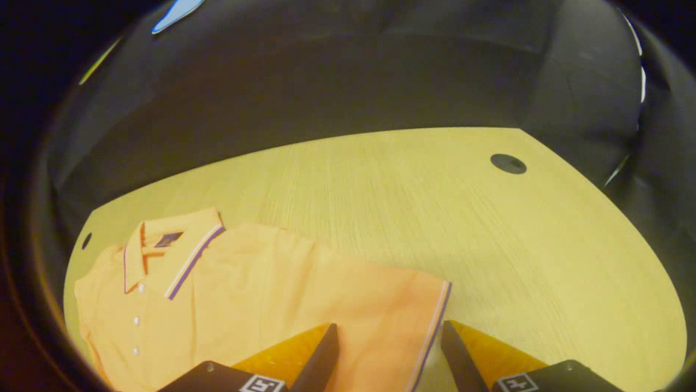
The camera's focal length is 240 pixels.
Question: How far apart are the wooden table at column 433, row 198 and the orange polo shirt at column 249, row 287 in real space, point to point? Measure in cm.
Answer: 18.9 centimetres

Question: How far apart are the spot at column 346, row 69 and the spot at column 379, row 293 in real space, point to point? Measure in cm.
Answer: 31.1 centimetres

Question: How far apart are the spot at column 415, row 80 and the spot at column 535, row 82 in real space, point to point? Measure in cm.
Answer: 23.9 centimetres

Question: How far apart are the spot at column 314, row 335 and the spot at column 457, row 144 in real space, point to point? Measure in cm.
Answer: 32.2 centimetres

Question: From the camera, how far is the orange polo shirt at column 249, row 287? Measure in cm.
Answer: 16.3 centimetres

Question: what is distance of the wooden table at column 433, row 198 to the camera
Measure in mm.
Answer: 220 millimetres

